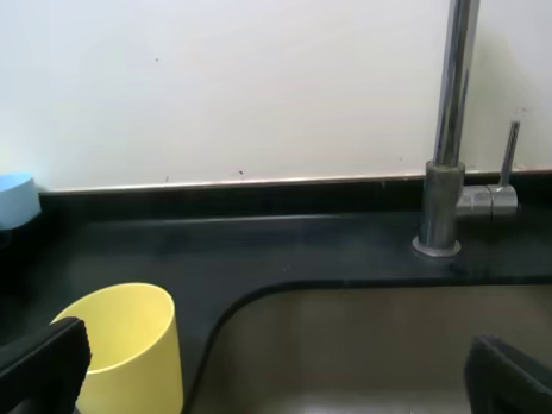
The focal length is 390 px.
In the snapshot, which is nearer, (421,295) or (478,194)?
(421,295)

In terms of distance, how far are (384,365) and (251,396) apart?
12.6cm

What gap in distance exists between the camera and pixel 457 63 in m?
0.346

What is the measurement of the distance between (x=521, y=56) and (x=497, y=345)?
46.8cm

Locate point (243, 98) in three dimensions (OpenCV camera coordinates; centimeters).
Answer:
(-3.9, -13.1, 47.1)

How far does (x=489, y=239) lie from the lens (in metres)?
0.434

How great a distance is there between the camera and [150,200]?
0.527m

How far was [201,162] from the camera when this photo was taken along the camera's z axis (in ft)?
1.678

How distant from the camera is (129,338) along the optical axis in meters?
0.267

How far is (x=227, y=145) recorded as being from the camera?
49.9 cm

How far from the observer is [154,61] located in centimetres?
46.0

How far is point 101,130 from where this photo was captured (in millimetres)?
502

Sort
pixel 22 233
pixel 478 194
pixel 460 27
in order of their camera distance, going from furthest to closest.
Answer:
1. pixel 22 233
2. pixel 478 194
3. pixel 460 27

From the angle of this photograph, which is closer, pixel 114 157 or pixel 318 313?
pixel 318 313

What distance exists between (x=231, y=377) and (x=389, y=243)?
0.741 feet

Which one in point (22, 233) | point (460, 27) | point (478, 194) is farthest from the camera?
point (22, 233)

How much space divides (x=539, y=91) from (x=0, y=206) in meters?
0.650

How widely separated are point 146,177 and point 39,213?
146 millimetres

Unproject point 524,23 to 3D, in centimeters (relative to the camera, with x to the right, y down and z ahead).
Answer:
(27.3, -20.3, 42.7)

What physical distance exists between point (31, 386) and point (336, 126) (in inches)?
17.40

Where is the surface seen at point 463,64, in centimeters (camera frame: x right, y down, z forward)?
(16.7, -12.7, 34.6)

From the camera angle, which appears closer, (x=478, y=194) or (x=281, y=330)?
(x=281, y=330)

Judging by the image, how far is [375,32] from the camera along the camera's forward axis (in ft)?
1.414
